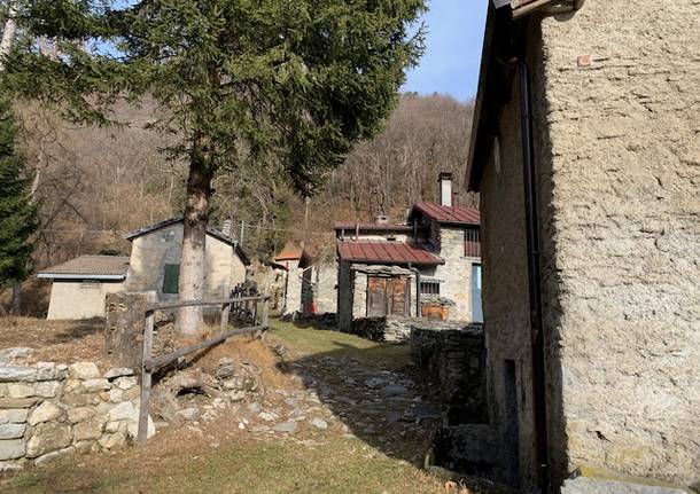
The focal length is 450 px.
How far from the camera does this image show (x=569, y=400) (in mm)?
3062

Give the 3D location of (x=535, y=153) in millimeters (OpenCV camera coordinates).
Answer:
(1556, -790, 3762)

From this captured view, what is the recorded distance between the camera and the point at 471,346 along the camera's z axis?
7781 mm

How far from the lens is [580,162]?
329cm

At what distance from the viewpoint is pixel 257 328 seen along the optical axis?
10359 millimetres

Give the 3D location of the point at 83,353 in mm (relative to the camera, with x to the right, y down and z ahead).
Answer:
(-3685, 1474, 6188)

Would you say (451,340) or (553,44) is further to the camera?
(451,340)

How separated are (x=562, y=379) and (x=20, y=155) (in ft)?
70.8

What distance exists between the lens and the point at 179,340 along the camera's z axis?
7.56m

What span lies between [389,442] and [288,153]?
5919 mm

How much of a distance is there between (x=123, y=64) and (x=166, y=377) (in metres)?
4.93

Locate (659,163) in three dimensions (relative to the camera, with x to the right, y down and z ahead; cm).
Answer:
(218, -59, 316)

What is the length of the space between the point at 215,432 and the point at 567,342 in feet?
14.5

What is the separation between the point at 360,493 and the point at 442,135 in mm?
46872

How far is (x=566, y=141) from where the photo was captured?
333 cm

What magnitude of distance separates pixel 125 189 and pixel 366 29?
31.4 m

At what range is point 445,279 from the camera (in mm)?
22656

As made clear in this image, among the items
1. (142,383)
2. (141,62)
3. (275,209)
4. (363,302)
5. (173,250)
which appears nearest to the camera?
(142,383)

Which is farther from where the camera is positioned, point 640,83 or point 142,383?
point 142,383

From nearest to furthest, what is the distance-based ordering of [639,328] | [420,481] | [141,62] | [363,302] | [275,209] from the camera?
[639,328], [420,481], [141,62], [363,302], [275,209]

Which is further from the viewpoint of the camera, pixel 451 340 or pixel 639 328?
pixel 451 340

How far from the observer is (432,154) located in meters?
47.8

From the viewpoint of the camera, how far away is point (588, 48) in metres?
3.42
